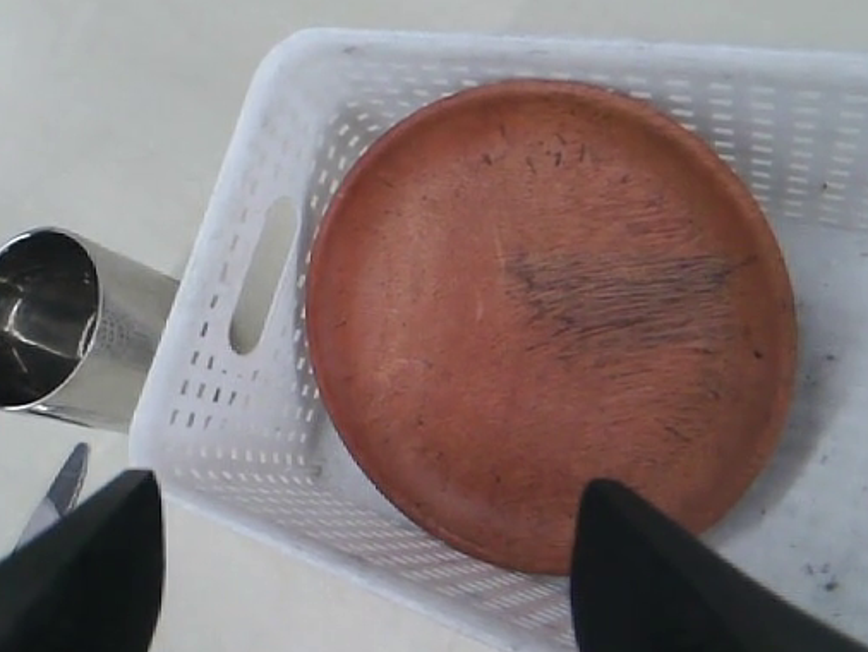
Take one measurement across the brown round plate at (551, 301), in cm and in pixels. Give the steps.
Real size ≈ 14.5 cm
Opposite edges: (322, 390), (780, 251)
Size in pixels = √((780 − 322)² + (390 − 251)²) = 479 px
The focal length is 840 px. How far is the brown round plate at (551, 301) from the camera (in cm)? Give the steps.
Distance = focal length × real size / size in pixels = 840 × 14.5 / 479 = 25.4 cm
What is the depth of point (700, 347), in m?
0.23
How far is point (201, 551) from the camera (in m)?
0.10
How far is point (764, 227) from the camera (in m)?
0.21
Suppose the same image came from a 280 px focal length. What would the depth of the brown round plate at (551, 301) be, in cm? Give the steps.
Distance = focal length × real size / size in pixels = 280 × 14.5 / 479 = 8.5 cm
